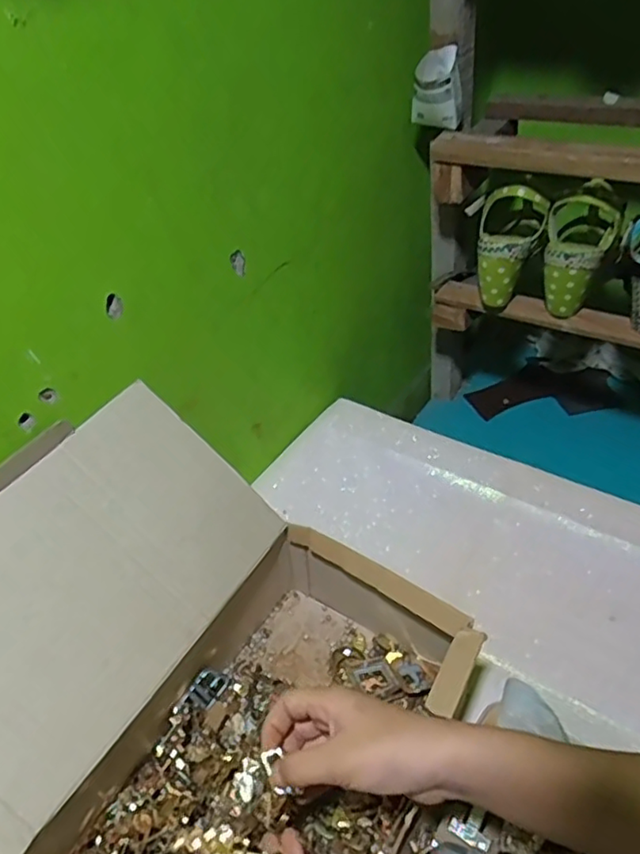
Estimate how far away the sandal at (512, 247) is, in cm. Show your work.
Opposite edges: (529, 186), (484, 307)
True size ≈ 16.0 cm
Apparent size = √((529 - 484)² + (307 - 186)²) = 129 px
Focal length ≈ 620 px
Depth = focal length × true size / apparent size = 620 × 16.0 / 129 = 76.9 cm
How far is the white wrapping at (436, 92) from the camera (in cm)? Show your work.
Opposite edges: (446, 44), (440, 129)
True size ≈ 10.0 cm
Apparent size = √((446 - 440)² + (129 - 44)²) = 85 px
Depth = focal length × true size / apparent size = 620 × 10.0 / 85 = 72.9 cm
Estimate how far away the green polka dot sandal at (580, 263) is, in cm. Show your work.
Opposite edges: (604, 200), (548, 312)
True size ≈ 14.9 cm
Apparent size = √((604 - 548)² + (312 - 200)²) = 125 px
Depth = focal length × true size / apparent size = 620 × 14.9 / 125 = 73.9 cm
